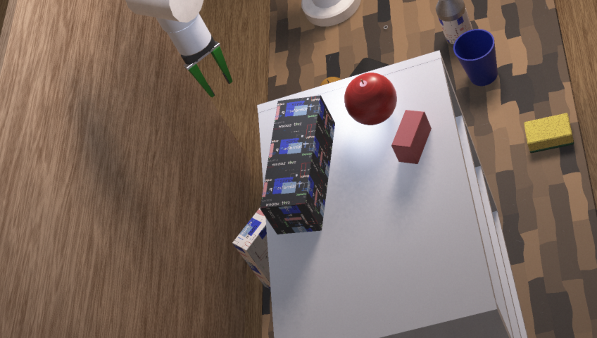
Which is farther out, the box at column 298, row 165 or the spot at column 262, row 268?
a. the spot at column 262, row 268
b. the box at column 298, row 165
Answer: a
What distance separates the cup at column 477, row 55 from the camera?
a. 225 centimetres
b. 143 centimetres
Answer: a
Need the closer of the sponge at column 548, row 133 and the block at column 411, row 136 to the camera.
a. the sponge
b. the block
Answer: b
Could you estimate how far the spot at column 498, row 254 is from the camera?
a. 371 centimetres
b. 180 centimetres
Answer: b
